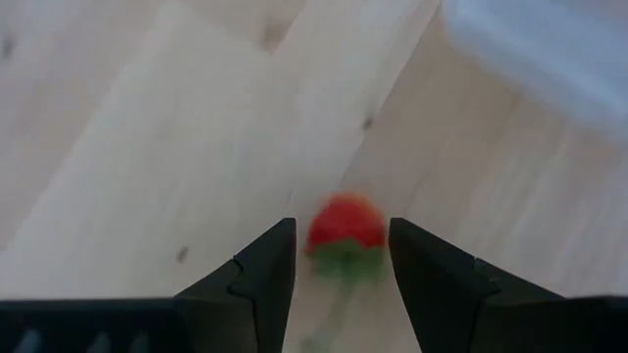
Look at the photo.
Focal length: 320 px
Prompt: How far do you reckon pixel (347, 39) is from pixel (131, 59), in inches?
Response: 3.2 inches

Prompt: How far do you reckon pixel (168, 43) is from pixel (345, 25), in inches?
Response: 2.7 inches

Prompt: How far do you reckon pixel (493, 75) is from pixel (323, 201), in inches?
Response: 3.2 inches

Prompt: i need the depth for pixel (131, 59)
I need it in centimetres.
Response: 11.7 centimetres

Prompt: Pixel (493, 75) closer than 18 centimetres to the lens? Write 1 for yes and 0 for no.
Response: 1

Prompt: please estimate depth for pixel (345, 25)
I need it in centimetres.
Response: 12.2 centimetres

